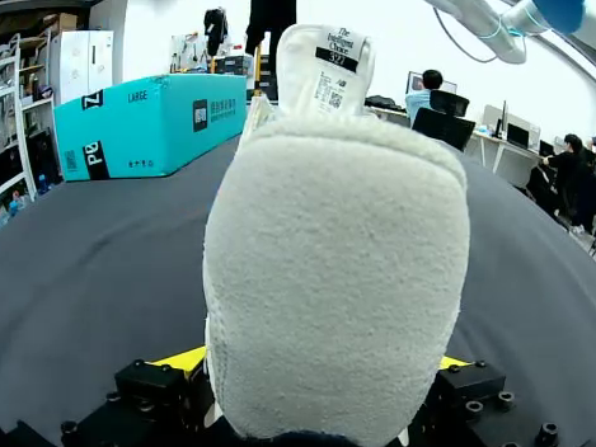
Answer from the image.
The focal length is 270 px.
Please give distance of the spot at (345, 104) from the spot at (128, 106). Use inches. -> I'd say 13.4 inches.
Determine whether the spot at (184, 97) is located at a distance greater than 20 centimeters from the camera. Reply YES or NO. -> YES
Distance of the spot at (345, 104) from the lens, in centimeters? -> 14.8 centimeters or so.
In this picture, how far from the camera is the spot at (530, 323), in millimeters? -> 139 millimeters from the camera.
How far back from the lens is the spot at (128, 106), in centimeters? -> Approximately 31.3 centimeters.
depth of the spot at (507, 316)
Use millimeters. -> Its depth is about 148 millimeters.
